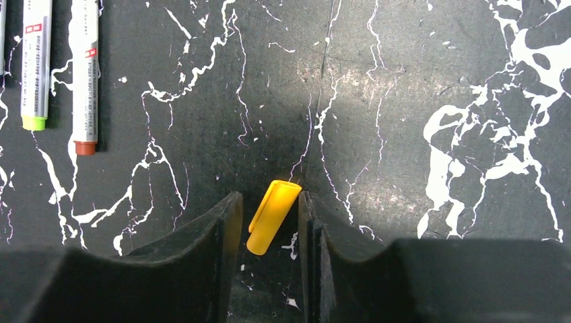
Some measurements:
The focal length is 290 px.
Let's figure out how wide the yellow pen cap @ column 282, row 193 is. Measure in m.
About 0.014 metres.

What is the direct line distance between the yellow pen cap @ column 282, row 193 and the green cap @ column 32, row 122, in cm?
About 13.5 centimetres.

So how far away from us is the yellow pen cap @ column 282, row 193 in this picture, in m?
About 0.145 metres.

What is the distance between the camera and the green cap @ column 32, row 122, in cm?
About 15.1 centimetres.

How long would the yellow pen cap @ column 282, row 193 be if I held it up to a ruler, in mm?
About 42 millimetres.

